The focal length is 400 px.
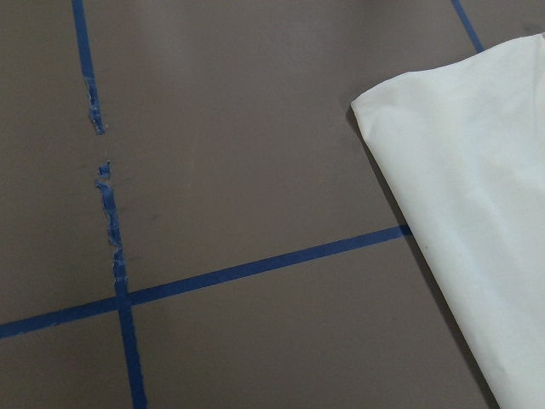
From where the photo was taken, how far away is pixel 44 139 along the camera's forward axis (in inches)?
13.08

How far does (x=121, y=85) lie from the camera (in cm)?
35.7

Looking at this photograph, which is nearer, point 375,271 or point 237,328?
point 237,328

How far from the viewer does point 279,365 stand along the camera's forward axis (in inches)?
11.68

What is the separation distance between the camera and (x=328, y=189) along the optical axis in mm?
348

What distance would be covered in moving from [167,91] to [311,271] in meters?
0.206

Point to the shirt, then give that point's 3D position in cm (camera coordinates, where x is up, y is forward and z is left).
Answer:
[460, 196], at (0.9, 35.3, -16.7)

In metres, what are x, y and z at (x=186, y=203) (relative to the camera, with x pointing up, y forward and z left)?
(0.003, 0.329, 0.072)

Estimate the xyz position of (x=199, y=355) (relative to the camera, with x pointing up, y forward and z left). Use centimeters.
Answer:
(-11.0, 29.2, 5.4)

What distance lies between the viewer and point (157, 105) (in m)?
0.355

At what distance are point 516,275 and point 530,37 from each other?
0.281 metres

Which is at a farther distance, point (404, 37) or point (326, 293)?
point (404, 37)

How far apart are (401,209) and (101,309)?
0.838ft

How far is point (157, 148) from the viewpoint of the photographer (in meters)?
0.342

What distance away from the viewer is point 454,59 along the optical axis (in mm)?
413

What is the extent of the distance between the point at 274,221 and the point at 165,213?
3.54 inches

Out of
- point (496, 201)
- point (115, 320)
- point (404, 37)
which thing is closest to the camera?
point (115, 320)

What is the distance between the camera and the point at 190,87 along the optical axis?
36.5 cm
